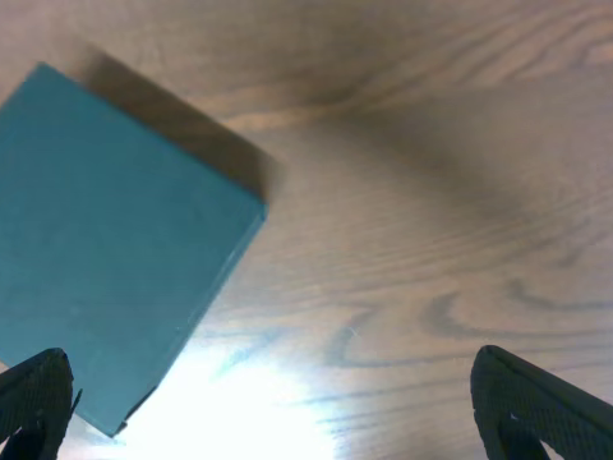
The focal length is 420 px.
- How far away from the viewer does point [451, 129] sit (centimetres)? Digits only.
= 39.8
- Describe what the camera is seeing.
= The camera looks down at a brown surface with a wood grain pattern, with a dark teal, flat-topped item at the left. Black gripper fingers show at the lower left and lower right corners. A bright patch of glare shines near the bottom of the view.
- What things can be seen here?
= A dark teal box-like or book-like object, a wood-grain surface and two black gripper fingers are in view.
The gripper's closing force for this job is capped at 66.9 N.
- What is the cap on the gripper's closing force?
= 66.9 N
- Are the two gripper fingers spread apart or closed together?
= The gripper fingers are spread apart.
